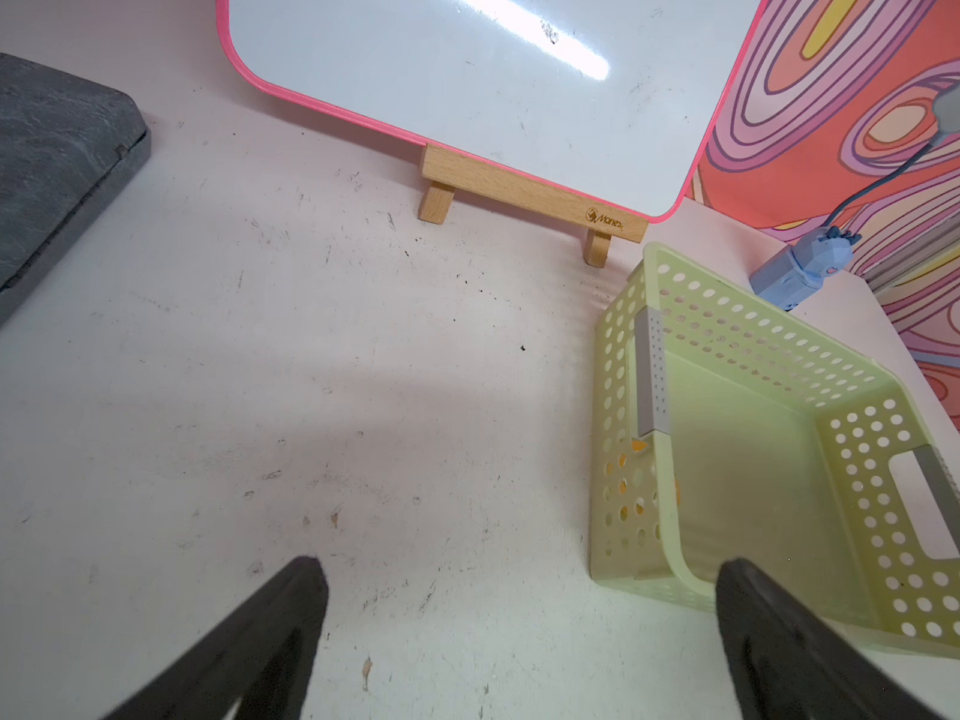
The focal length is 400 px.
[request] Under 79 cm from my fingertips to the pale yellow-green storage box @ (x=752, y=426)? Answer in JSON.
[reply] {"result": true}
